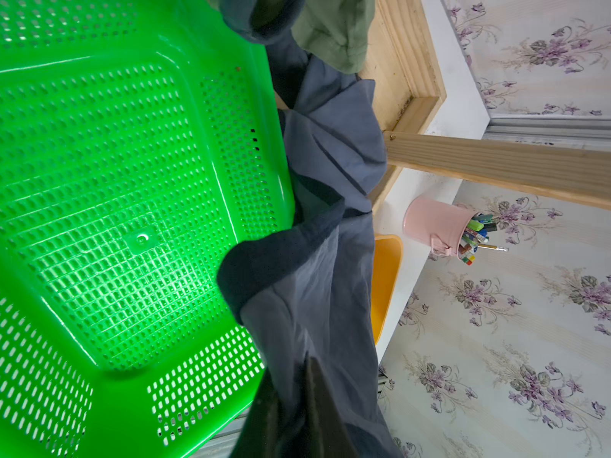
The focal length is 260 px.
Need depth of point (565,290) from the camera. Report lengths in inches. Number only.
23.0
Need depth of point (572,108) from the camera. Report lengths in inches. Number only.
23.1
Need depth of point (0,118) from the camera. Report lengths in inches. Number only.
6.9
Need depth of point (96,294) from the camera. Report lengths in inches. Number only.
9.8
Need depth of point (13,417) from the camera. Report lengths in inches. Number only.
6.8
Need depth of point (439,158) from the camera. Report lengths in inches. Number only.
13.7
